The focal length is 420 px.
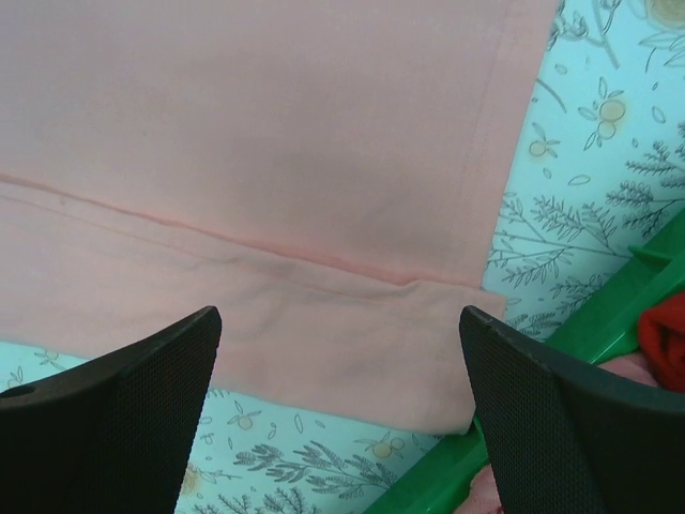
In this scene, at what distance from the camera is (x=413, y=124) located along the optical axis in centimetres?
22.9

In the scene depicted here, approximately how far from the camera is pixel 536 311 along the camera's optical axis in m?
0.244

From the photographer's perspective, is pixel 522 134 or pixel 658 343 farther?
pixel 522 134

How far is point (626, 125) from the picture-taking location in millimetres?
223

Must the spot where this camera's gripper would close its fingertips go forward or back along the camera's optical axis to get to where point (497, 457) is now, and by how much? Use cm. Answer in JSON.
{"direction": "back", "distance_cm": 3.6}

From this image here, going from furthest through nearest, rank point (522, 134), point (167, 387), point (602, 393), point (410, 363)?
point (410, 363) > point (522, 134) > point (167, 387) > point (602, 393)

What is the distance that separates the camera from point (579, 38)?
0.216m

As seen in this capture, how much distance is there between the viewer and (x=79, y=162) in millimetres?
244

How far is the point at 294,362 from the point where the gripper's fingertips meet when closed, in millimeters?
120

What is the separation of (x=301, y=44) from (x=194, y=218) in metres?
0.114

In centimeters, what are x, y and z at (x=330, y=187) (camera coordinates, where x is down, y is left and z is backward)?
(-4.2, 0.7, -23.8)

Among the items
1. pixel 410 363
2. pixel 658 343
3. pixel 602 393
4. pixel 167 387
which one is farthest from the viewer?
pixel 410 363

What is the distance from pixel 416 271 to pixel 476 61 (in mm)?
117

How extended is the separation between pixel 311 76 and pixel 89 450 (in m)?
0.206

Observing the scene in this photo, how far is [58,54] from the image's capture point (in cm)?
23.3

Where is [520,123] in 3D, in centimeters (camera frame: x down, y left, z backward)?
(-7.5, -9.6, -22.6)

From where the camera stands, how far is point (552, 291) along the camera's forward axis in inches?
9.50

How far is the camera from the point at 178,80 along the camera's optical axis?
23.2 centimetres

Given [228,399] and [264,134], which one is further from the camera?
[228,399]

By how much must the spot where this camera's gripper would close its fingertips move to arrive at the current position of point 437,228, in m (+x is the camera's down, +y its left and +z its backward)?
(-0.038, -0.055, -0.089)

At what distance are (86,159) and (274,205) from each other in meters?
0.114

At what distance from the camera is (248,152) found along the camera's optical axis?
0.237 m

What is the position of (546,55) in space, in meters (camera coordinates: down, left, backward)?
(-0.109, -0.107, -0.219)

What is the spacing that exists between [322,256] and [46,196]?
0.168 meters

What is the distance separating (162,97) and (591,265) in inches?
10.23

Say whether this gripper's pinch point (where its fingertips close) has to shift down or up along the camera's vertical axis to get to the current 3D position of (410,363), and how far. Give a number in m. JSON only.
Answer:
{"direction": "down", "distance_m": 0.042}
